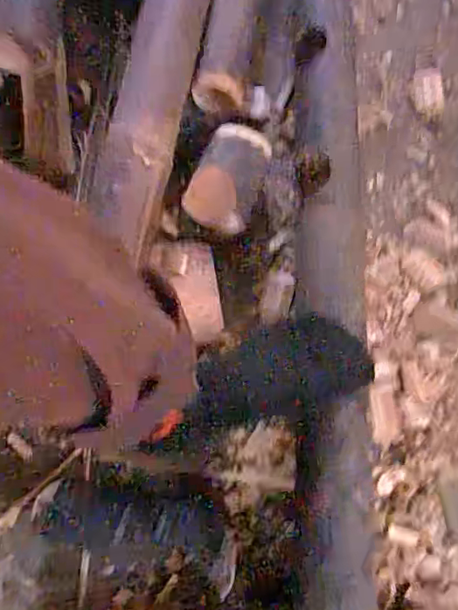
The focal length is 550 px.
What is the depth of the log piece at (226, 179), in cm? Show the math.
Edges: (254, 129), (206, 228)
True size ≈ 11.8 cm
Apparent size = √((254 − 206)² + (228 − 129)²) = 110 px
Depth = focal length × true size ÷ apparent size = 550 × 11.8 ÷ 110 = 59.0 cm
